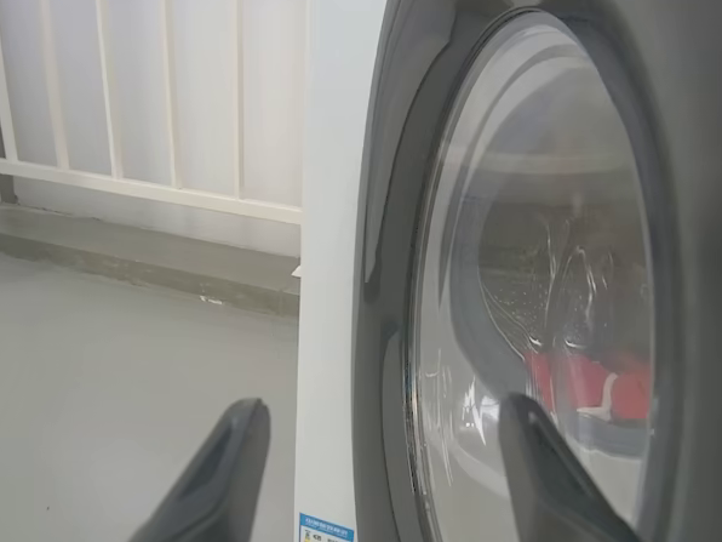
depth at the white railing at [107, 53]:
1.26 m
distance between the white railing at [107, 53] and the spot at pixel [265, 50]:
0.36 m
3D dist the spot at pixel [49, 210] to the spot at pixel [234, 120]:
0.68 m
